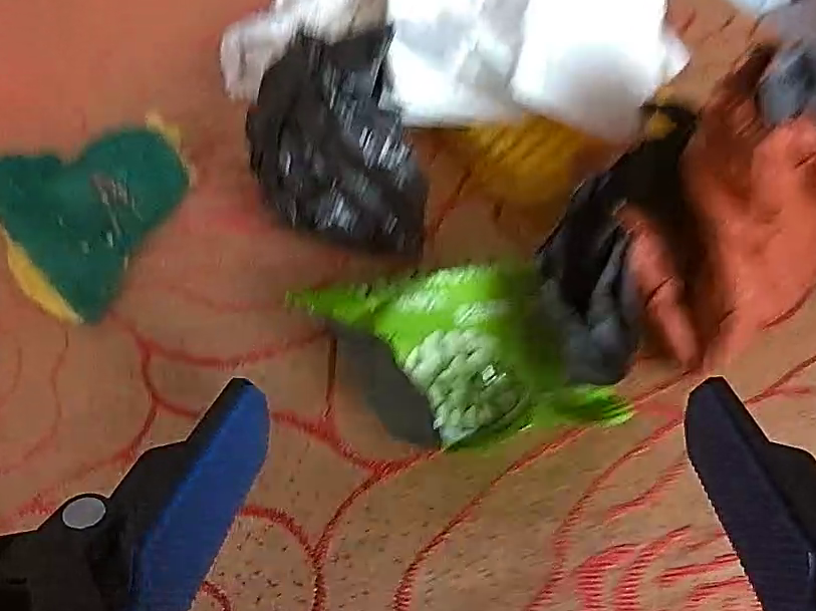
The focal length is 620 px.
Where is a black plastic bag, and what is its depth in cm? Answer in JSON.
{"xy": [334, 153], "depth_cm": 13.6}
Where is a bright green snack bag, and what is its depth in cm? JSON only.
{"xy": [463, 353], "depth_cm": 11.9}
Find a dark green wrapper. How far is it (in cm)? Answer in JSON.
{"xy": [82, 212], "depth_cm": 13.5}
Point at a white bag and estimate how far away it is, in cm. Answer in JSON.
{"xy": [535, 32], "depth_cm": 16.0}
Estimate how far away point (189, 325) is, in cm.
14.7
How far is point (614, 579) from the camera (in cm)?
11.1
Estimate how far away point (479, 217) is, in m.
0.181
